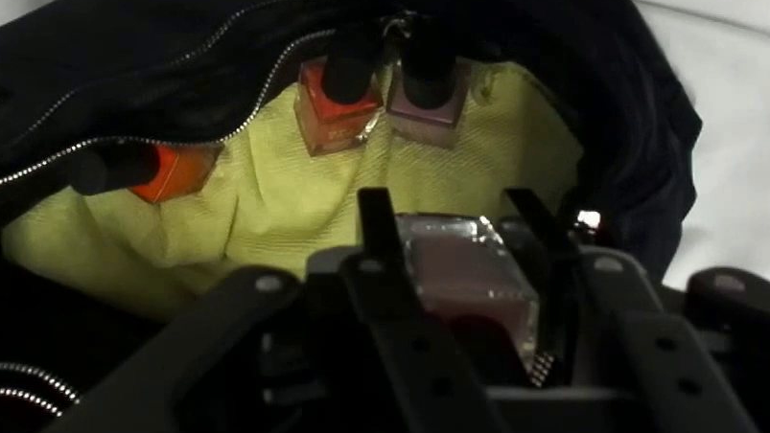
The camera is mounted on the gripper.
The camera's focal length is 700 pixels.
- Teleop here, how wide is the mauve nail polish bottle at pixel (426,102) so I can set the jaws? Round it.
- The width of the mauve nail polish bottle at pixel (426,102) is 3 cm.
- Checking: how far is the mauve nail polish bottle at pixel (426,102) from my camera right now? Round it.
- From the viewpoint of this photo, the mauve nail polish bottle at pixel (426,102) is 25 cm away.
